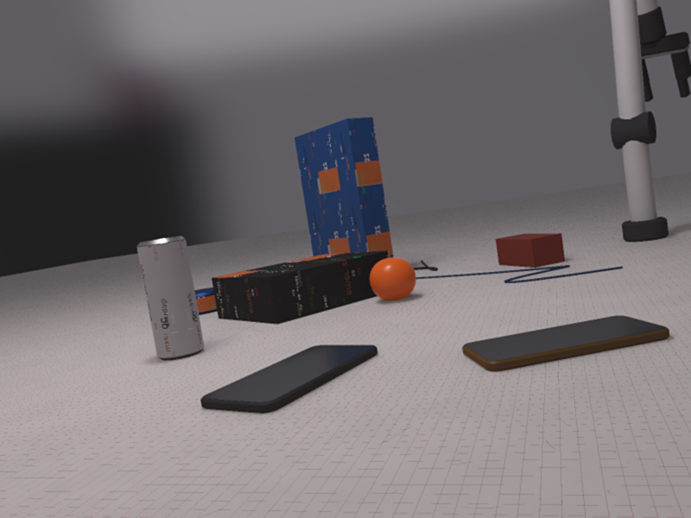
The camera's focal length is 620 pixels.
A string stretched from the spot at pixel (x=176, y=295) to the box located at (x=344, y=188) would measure 49.6 cm.
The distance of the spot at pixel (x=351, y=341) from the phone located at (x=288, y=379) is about 15.3 cm.
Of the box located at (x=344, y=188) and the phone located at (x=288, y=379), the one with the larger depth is the box.
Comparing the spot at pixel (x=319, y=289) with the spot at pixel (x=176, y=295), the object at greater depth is the spot at pixel (x=319, y=289).
